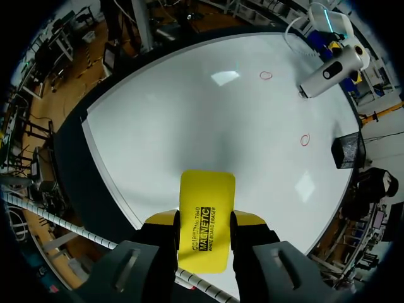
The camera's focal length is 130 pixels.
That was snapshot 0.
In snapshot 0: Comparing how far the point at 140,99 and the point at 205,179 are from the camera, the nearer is the point at 205,179.
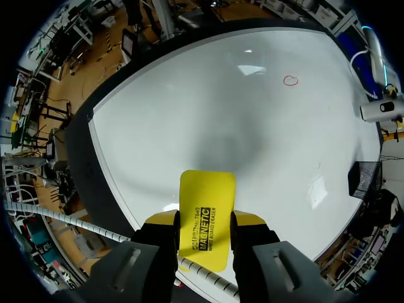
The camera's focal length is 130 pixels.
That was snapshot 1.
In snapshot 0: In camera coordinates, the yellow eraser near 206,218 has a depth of 9.6 centimetres.
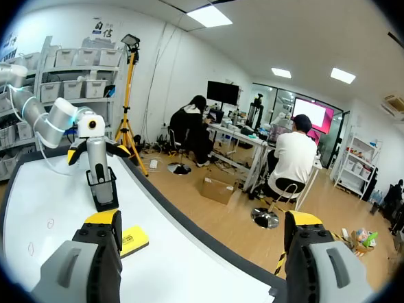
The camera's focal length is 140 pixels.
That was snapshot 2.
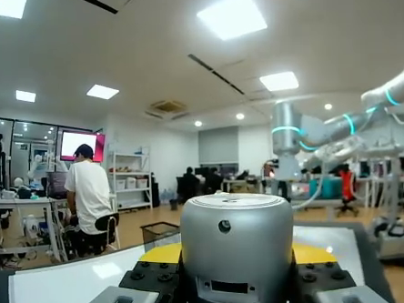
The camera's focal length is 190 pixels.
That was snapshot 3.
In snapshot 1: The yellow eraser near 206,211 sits 9.4 centimetres from the camera.
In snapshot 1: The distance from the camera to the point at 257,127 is 18.2 centimetres.
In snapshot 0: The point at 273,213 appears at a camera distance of 19.8 centimetres.
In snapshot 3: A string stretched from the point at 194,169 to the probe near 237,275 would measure 618.6 centimetres.
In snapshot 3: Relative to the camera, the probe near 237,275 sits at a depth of 6.2 centimetres.
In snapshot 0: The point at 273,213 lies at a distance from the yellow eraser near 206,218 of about 16.8 centimetres.
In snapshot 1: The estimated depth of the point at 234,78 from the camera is 18.4 centimetres.
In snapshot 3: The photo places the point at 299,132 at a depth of 59.4 centimetres.
